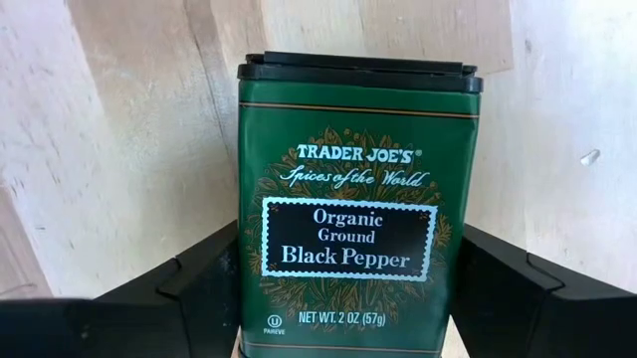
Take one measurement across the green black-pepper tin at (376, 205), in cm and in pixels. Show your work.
True span ≈ 5.4 cm
Edges: (240, 205), (465, 205)
Apparent span = 465 - 240 = 225 px
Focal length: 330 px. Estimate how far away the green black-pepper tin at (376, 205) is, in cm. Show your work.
Distance from the camera = focal length × true span / apparent span = 330 × 5.4 / 225 = 7.9 cm
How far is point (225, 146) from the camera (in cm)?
10.9
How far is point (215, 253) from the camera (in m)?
0.077
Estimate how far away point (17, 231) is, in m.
0.118
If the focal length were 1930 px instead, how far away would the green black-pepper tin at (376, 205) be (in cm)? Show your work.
Distance from the camera = focal length × true span / apparent span = 1930 × 5.4 / 225 = 46.3 cm
